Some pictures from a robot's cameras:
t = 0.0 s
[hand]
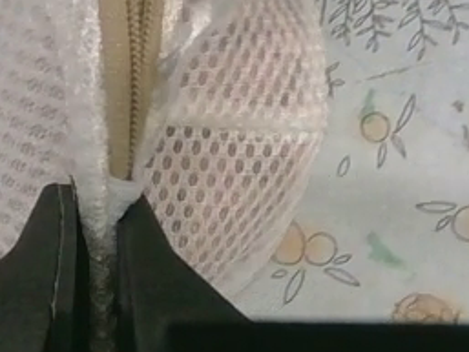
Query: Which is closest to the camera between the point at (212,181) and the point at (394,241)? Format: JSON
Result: {"answer": "point at (212,181)"}
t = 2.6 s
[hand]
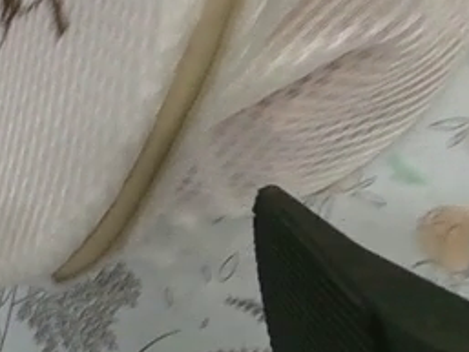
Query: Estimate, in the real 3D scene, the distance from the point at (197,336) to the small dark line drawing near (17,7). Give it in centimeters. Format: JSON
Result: {"answer_cm": 13.3}
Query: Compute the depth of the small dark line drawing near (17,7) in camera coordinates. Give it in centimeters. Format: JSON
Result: {"answer_cm": 17.9}
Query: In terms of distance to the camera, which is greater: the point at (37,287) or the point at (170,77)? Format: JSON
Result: {"answer": "point at (37,287)"}
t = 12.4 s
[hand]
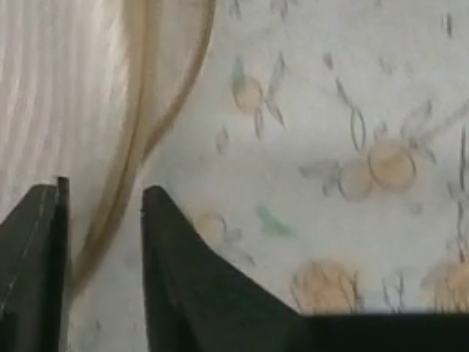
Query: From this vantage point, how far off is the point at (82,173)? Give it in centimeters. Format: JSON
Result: {"answer_cm": 15.5}
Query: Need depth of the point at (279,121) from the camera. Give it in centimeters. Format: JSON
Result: {"answer_cm": 21.9}
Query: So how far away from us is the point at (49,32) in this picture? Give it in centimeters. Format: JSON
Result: {"answer_cm": 15.2}
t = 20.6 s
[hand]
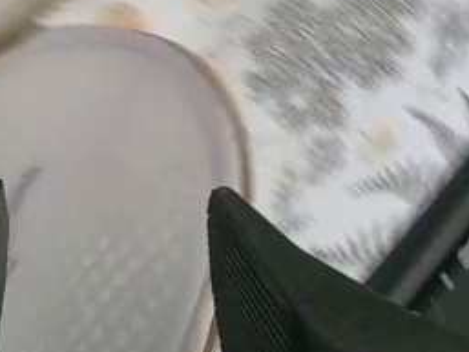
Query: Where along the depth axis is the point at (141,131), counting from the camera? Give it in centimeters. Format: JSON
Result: {"answer_cm": 28.9}
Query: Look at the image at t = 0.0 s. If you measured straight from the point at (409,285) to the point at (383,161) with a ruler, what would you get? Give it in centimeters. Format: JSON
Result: {"answer_cm": 3.5}
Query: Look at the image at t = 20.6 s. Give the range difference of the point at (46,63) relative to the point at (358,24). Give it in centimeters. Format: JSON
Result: {"answer_cm": -5.7}
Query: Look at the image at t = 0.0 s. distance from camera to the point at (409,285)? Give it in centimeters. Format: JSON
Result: {"answer_cm": 23.5}
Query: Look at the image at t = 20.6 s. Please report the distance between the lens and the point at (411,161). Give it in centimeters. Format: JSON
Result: {"answer_cm": 35.1}
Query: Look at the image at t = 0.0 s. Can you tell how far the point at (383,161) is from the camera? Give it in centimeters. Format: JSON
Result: {"answer_cm": 23.6}
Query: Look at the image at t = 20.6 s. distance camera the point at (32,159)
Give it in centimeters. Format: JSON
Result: {"answer_cm": 27.3}
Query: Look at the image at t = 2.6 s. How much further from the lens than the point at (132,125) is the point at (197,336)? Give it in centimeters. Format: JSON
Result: {"answer_cm": 11.1}
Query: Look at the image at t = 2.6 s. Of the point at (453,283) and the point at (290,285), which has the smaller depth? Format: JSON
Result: {"answer": "point at (290,285)"}
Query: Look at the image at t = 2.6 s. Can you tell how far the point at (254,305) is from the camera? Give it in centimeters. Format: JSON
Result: {"answer_cm": 26.1}
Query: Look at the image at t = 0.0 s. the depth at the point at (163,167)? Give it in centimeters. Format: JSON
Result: {"answer_cm": 13.7}
